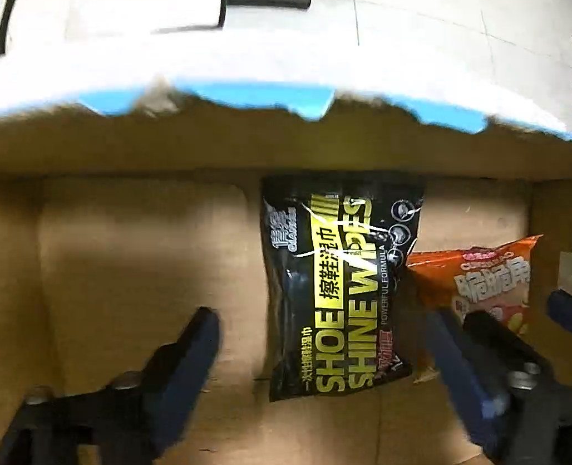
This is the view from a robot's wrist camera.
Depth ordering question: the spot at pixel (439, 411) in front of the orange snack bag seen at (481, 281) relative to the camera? No
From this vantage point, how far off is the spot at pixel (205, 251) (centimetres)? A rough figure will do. Roughly 17 centimetres from the viewpoint.
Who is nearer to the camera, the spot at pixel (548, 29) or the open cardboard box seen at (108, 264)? Should be the open cardboard box seen at (108, 264).
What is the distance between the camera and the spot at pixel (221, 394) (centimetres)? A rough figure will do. I'd say 18 centimetres.
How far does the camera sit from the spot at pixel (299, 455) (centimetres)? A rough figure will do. The spot at pixel (299, 455) sits about 19 centimetres away.
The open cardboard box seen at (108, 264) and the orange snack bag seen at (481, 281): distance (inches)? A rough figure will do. Roughly 7 inches.
